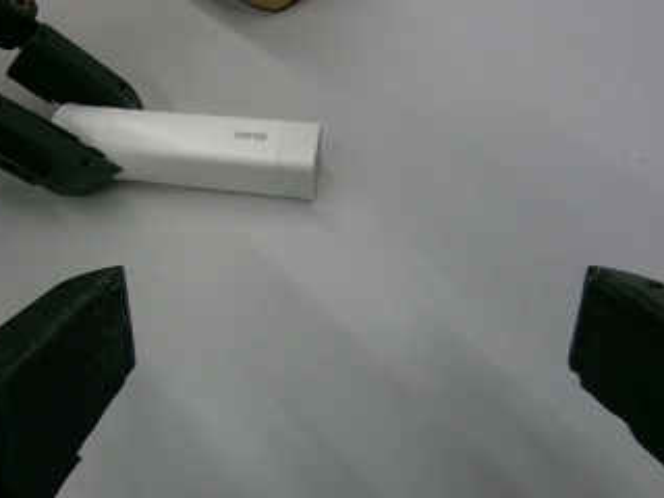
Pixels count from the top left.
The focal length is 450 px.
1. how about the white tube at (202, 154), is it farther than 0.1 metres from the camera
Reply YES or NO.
YES
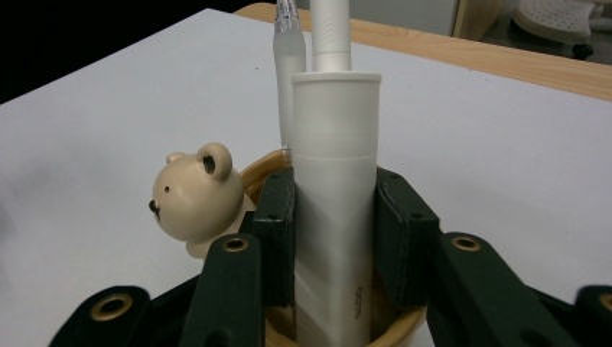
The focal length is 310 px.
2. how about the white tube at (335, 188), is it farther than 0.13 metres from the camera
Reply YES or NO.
NO
